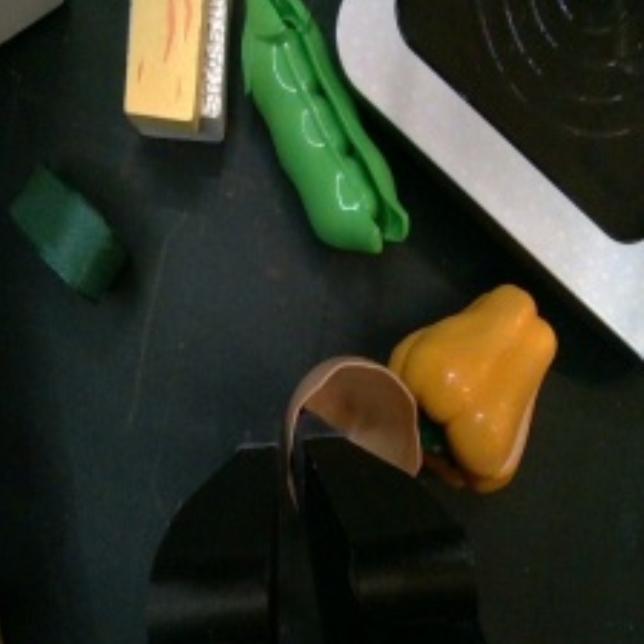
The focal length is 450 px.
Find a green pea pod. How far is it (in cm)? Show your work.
Location: (343, 182)
Edges: (273, 139), (350, 100)
Apparent span = √((350 - 273)² + (139 - 100)²) = 86 px
Actual span ≈ 3.0 cm
Depth = focal length · actual span / apparent span = 450 · 3.0 / 86 = 15.7 cm
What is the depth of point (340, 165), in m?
0.162
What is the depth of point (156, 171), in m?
0.191
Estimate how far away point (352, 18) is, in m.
0.157
